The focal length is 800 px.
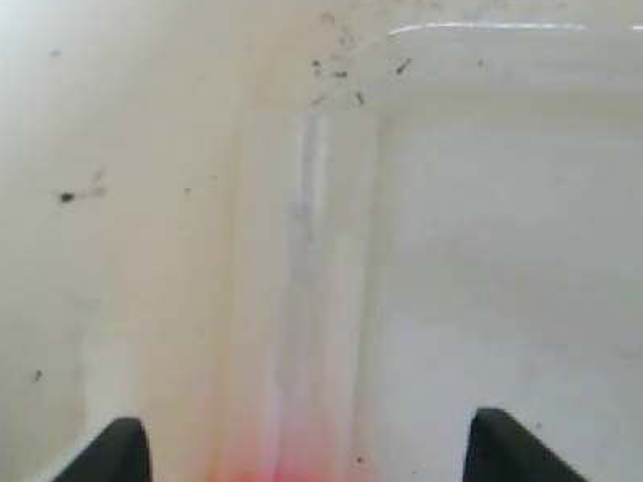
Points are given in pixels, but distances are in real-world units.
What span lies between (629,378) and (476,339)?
30 mm

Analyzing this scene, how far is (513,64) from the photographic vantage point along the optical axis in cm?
15.8

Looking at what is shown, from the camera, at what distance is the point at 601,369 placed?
0.16 meters

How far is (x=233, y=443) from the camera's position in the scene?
0.19 m

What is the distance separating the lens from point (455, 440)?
110 millimetres

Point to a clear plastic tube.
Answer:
(291, 276)

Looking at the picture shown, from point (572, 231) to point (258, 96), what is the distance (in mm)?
69

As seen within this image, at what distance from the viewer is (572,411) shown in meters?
0.17

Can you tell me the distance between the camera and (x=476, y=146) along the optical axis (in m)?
0.16

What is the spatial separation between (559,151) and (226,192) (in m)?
0.07

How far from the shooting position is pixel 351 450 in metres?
0.19

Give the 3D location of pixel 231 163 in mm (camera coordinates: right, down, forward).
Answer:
(-19, -17, 171)

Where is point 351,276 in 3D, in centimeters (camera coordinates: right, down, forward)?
(0.7, 0.8, 17.8)

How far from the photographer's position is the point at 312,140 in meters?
0.17

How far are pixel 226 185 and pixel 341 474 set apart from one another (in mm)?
73
